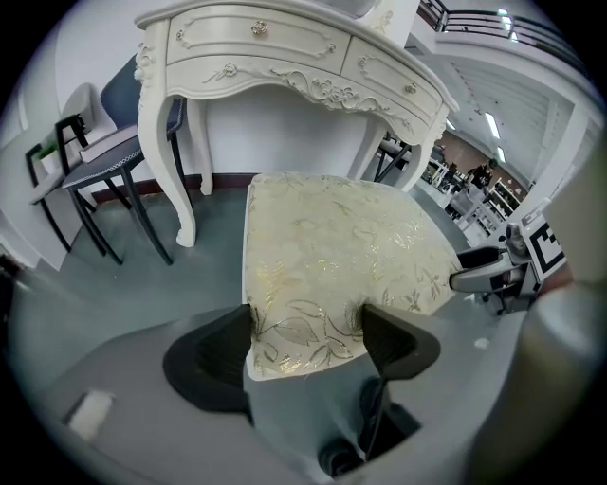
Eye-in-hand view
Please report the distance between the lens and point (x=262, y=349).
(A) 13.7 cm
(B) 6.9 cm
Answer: (B)
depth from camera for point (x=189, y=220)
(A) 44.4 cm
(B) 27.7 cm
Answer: (A)
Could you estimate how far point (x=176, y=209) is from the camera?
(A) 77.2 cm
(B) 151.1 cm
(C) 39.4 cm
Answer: (C)
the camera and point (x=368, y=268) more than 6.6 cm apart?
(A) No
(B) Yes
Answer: (B)
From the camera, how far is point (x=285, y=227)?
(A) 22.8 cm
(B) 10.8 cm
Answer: (B)
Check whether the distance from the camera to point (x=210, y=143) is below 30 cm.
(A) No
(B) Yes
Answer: (A)
